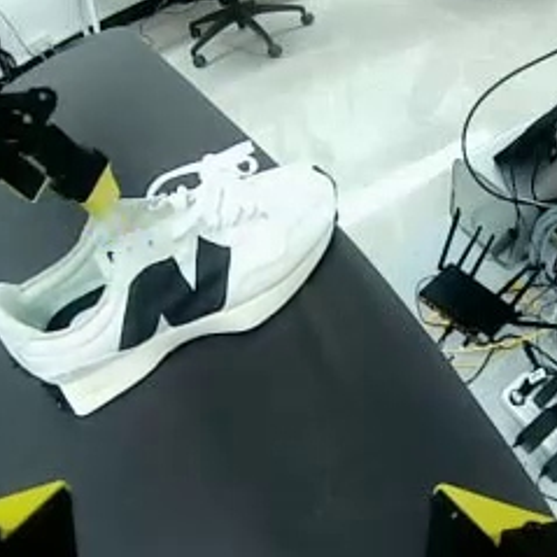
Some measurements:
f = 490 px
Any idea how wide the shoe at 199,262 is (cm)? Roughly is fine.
12 cm

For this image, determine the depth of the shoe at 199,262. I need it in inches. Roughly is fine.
14 in

